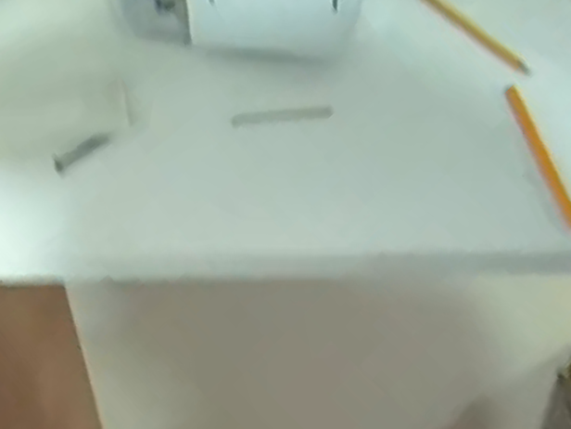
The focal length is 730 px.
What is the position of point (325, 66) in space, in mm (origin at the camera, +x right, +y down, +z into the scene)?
(31, -111, 549)

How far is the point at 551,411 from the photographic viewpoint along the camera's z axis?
112.7 centimetres

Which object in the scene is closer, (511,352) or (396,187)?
(396,187)

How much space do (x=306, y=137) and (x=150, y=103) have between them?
0.139 meters

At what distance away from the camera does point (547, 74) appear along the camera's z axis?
2.306 ft

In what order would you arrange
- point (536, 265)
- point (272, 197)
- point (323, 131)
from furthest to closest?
point (272, 197) → point (323, 131) → point (536, 265)

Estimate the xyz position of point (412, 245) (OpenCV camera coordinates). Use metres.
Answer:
(0.111, 0.027, 0.636)

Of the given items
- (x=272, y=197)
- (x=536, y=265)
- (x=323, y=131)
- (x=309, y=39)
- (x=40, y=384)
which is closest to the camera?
(x=536, y=265)

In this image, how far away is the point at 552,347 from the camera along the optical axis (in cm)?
107.1

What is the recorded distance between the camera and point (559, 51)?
0.679 m

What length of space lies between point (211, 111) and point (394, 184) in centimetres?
16.8

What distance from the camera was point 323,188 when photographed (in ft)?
2.093

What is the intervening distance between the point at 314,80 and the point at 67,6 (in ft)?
0.658

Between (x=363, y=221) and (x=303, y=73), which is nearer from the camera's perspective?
(x=303, y=73)

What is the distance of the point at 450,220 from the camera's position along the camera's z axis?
59.4cm

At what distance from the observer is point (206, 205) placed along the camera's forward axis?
0.682 m

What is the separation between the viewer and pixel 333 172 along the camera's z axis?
0.621 metres

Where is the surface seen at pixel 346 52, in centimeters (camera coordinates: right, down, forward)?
(4.4, -11.8, 53.1)

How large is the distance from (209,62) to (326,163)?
12.7 centimetres

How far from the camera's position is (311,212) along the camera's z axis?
66.0 centimetres

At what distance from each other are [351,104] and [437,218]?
122 millimetres

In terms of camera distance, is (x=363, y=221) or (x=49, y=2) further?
(x=363, y=221)
